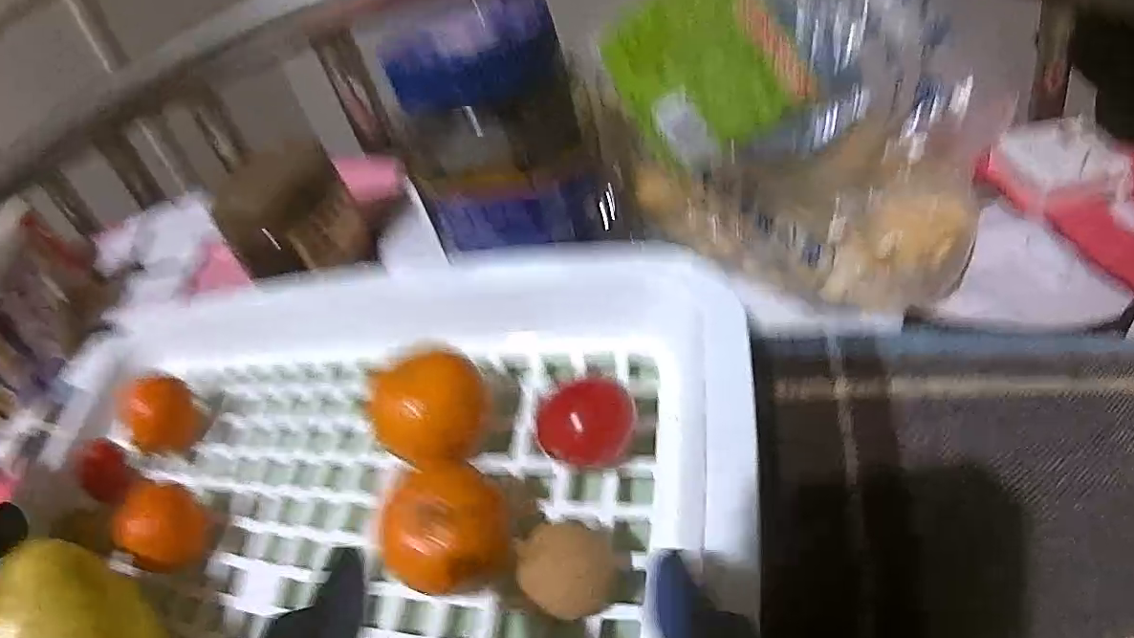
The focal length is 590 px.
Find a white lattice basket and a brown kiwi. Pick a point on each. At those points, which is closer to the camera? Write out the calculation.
White lattice basket: at (709, 344), depth ≈ 17.0 cm
Brown kiwi: at (568, 569), depth ≈ 14.7 cm
Compare the depths: 14.7 < 17.0
Closer to the camera: brown kiwi
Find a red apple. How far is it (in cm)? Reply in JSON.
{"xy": [587, 421], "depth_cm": 16.6}
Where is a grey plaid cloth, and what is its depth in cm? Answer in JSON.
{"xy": [987, 478], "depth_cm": 14.7}
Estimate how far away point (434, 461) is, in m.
0.169
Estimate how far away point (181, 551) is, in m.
0.190
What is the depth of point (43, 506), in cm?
22.5
